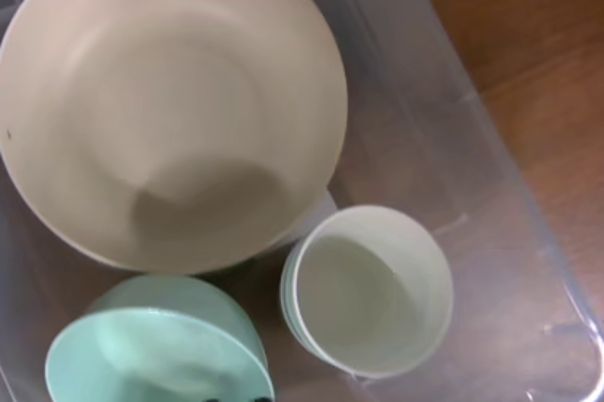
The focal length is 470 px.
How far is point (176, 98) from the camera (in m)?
0.323
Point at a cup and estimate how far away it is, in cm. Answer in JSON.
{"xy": [366, 281], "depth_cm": 29.2}
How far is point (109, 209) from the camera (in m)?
0.310
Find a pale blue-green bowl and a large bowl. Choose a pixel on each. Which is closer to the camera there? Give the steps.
Pale blue-green bowl: at (162, 351), depth ~ 28.2 cm
Large bowl: at (172, 96), depth ~ 32.3 cm
Depths: 28.2 < 32.3
Answer: pale blue-green bowl
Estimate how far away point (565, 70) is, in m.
0.381
